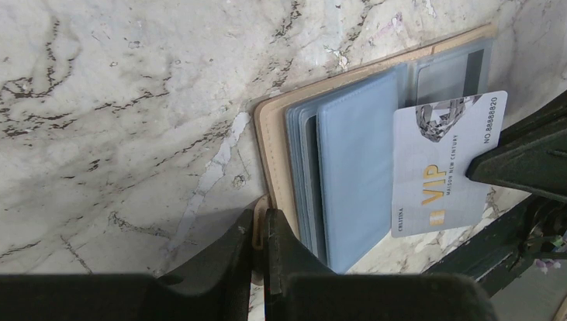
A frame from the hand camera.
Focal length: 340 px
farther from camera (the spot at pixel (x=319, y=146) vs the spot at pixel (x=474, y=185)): the spot at pixel (x=474, y=185)
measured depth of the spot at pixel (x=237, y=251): 0.094 m
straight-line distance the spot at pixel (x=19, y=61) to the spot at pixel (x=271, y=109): 0.080 m
